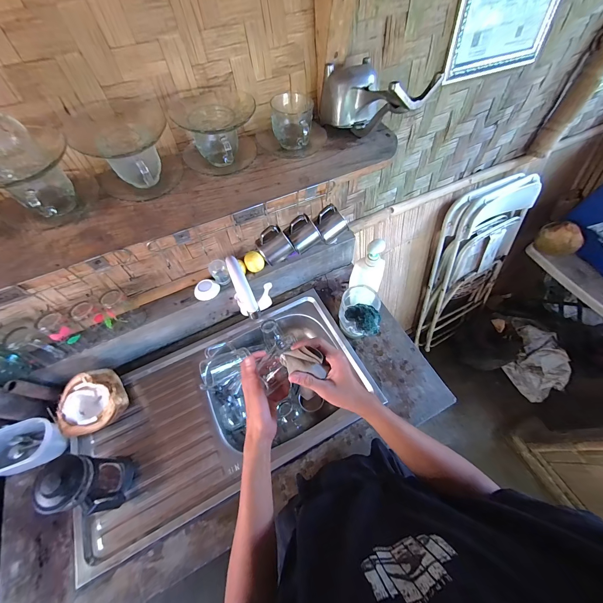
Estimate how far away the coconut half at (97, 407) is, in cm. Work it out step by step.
Edges: (57, 404), (129, 403)
True size ≈ 18.0 cm
Apparent size = sqrt((129 - 57)^2 + (404 - 403)^2) = 72 px
Focal length ≈ 260 px
Distance from the camera = focal length * true size / apparent size = 260 * 18.0 / 72 = 65.0 cm
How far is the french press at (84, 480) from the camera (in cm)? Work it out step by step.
Edges: (33, 483), (134, 480)
True size ≈ 21.0 cm
Apparent size = sqrt((134 - 33)^2 + (483 - 480)^2) = 101 px
Distance from the camera = focal length * true size / apparent size = 260 * 21.0 / 101 = 54.1 cm
